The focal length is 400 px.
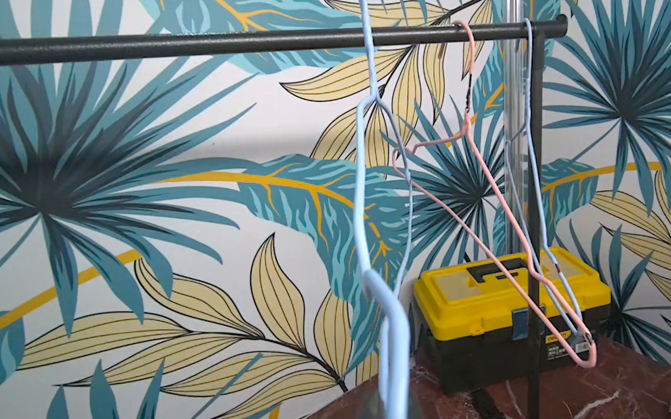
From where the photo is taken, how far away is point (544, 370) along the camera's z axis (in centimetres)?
77.2

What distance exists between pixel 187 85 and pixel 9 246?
0.933ft

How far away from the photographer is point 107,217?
1.949 feet

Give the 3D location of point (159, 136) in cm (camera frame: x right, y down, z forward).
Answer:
(-24.6, -10.1, 60.3)

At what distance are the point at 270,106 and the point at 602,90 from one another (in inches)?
25.71

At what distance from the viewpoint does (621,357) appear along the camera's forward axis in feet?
2.52

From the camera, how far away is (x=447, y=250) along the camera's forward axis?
0.93m

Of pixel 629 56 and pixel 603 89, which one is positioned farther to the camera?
pixel 603 89

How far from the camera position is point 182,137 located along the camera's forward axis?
618 mm

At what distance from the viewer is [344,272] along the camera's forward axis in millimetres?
803

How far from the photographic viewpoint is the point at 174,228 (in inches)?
25.13

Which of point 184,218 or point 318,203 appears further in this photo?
point 318,203

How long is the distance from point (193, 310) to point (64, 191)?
23.9cm

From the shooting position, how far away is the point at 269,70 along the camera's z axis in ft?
2.16

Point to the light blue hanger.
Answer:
[396,379]

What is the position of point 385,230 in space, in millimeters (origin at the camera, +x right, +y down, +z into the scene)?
(110, 40, 834)

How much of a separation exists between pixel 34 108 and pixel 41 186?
91mm

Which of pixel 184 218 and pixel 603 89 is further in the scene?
pixel 603 89
